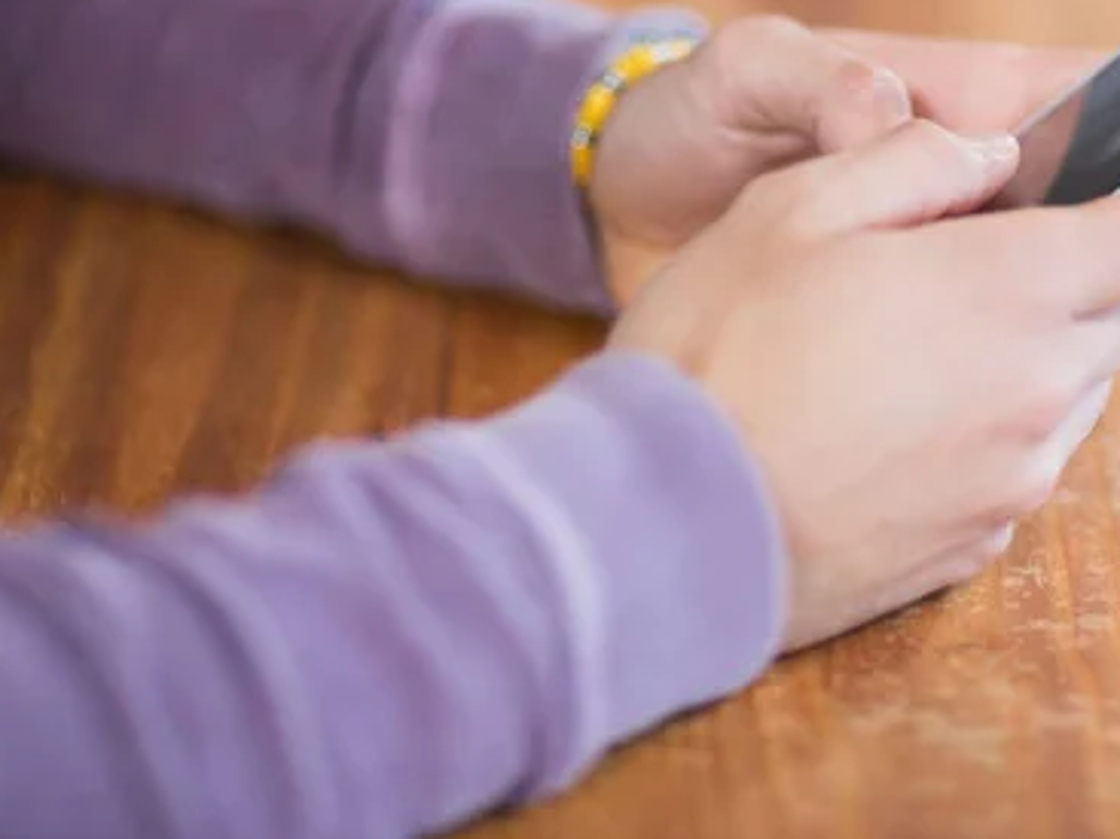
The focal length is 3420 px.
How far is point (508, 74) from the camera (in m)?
1.032
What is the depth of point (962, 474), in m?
0.862
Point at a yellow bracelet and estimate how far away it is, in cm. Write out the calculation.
Location: (611, 93)
Edge pixels: (569, 160), (682, 38)
Apparent size = √((682 − 569)² + (160 − 38)²) = 166 px
True size ≈ 5.0 cm
Depth = focal length × true size / apparent size = 3420 × 5.0 / 166 = 103.0 cm
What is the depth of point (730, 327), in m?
0.858
